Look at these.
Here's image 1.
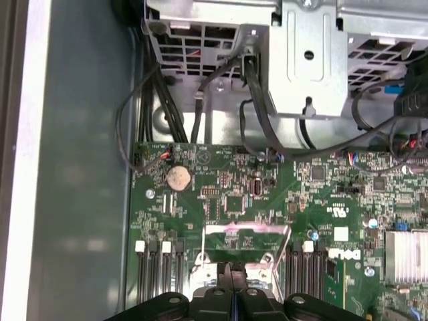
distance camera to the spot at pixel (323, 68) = 15.6 cm
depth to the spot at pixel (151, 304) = 10.1 cm
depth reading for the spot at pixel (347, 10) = 16.0 cm
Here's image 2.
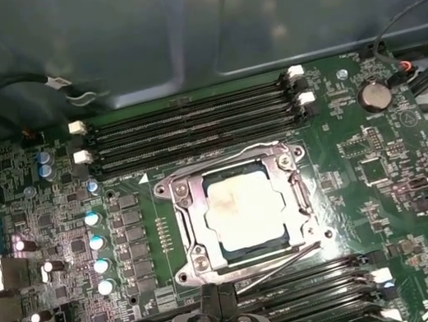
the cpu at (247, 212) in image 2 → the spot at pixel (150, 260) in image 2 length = 6.6 cm
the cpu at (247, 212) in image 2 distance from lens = 20.3 cm
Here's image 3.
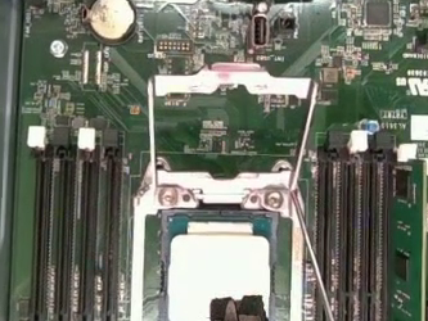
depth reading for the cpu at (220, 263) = 22.5 cm
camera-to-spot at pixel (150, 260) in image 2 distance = 19.7 cm
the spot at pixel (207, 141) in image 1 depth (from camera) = 24.7 cm
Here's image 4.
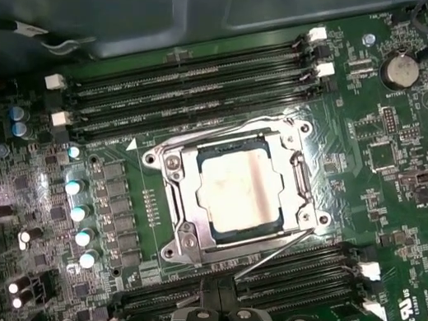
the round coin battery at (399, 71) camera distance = 20.5 cm
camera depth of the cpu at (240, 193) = 18.9 cm
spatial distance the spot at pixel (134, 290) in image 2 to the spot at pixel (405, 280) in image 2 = 16.7 cm
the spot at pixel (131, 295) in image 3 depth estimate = 23.0 cm
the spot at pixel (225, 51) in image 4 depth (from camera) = 19.9 cm
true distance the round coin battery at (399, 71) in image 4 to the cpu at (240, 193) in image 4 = 12.4 cm
